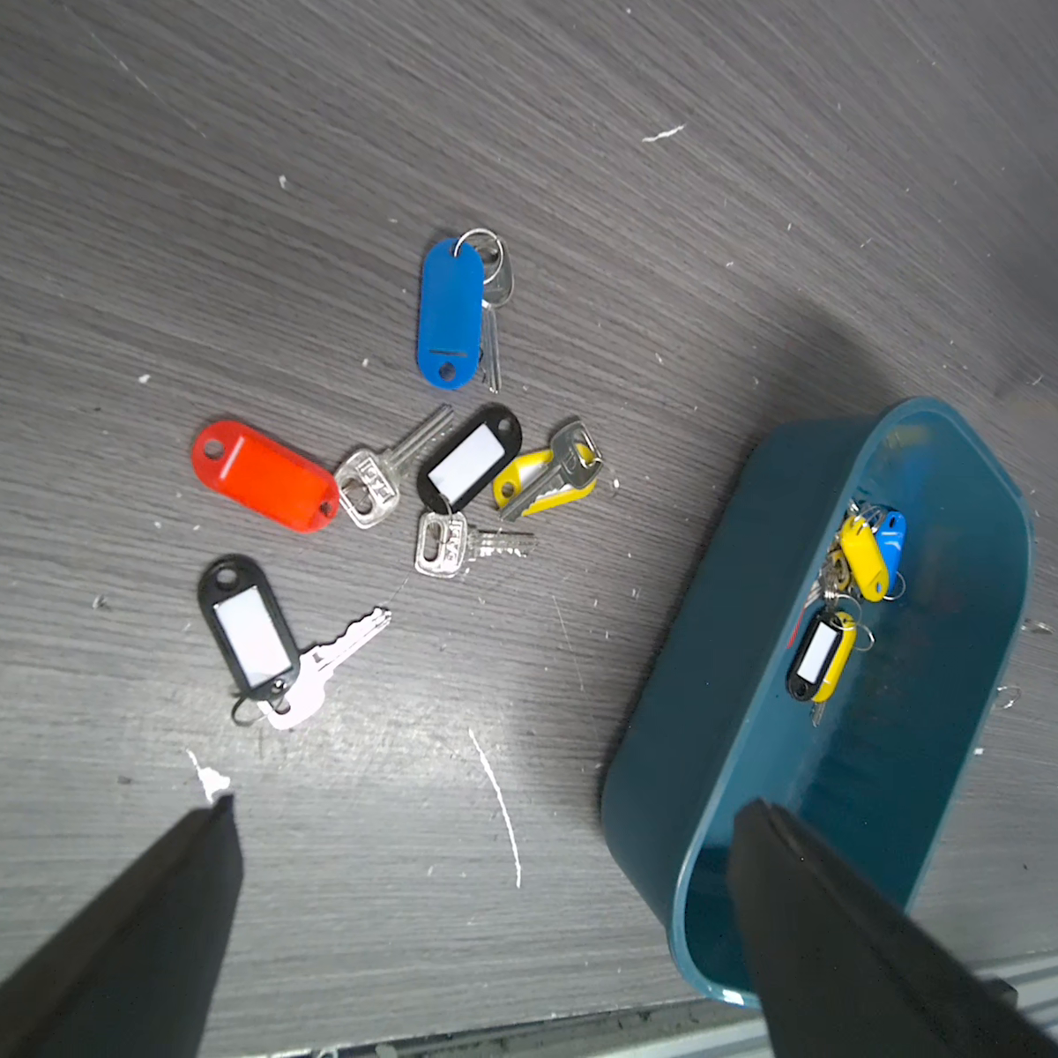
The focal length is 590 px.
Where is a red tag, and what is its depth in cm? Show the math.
Pixel: (244, 465)
Opposite edges: (196, 439), (335, 513)
Size in the image = sqrt((335 - 196)**2 + (513 - 439)**2) = 157 px
Actual size ~ 5.0 cm
Distance from the camera = focal length * actual size / size in the image = 590 * 5.0 / 157 = 18.8 cm
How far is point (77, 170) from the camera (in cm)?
16.7
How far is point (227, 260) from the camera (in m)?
0.19
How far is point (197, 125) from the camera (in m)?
0.18
